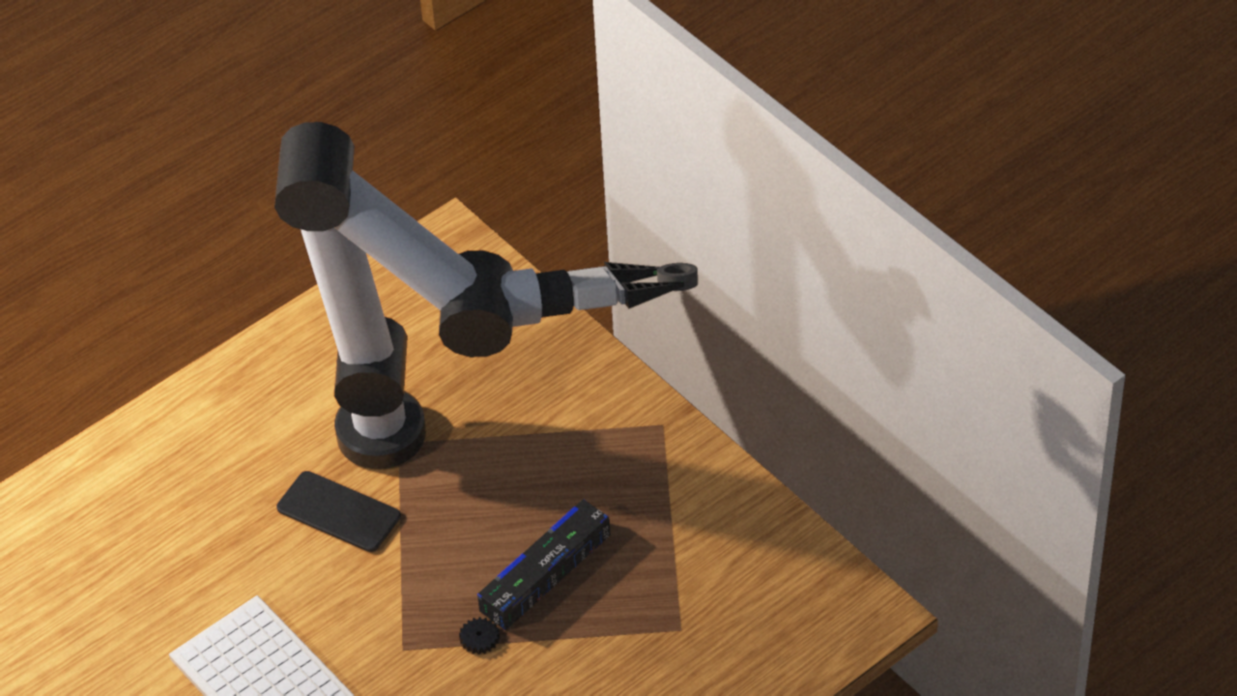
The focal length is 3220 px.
Please tell me the depth of the box at column 543, row 565 as seen from the camera. 384 centimetres.
Find the depth of the phone at column 338, row 510. 395 centimetres.
From where the camera sits, does the gear at column 479, row 635 lie nearer than the spot at column 482, row 116? Write 1 for yes and 0 for no. 1
Range to the spot at column 372, row 436? 398 centimetres.
Please report the distance between the lens and the spot at column 471, row 549. 391 centimetres.
Give me the range from the camera to the spot at column 364, row 475. 399 centimetres.
Depth reading at the spot at column 702, row 284? 445 centimetres.
Are the camera and the spot at column 501, row 581 less than 940 centimetres apart? Write 1 for yes and 0 for no. 1
